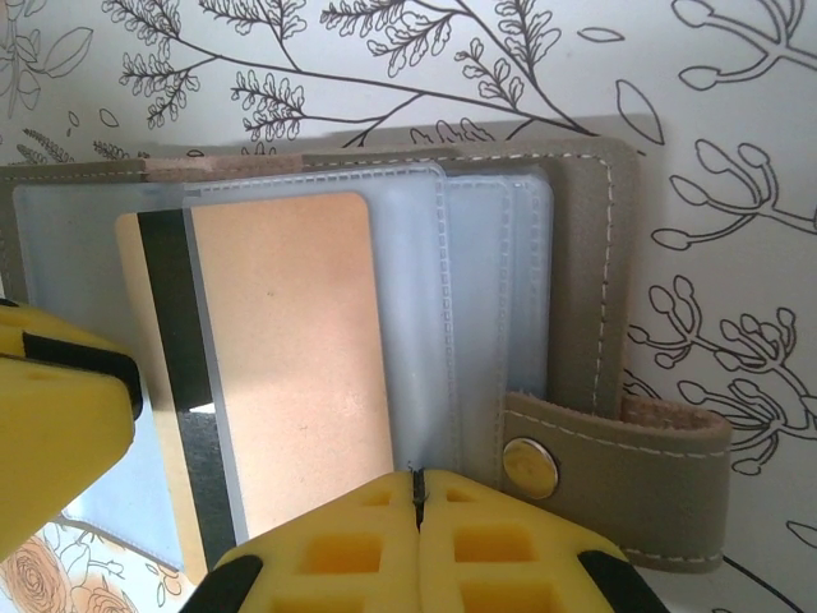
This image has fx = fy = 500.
Sideways move to line up with the tan card @ (286,358), please. I need it in cm. -> 2.5 centimetres to the left
For the gripper to line up with the tan card @ (286,358), what vertical move in the gripper's frame is needed in cm? -> 2.4 centimetres up
Estimate how much forward motion is left before the fingertips draw level with the tan card @ (286,358). I need it in cm. -> around 1.1 centimetres
